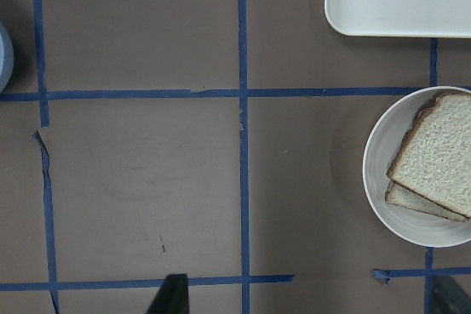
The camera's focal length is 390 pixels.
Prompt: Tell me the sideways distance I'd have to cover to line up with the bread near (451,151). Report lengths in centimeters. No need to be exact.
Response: 19cm to the right

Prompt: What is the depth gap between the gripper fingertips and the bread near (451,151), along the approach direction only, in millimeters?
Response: 309mm

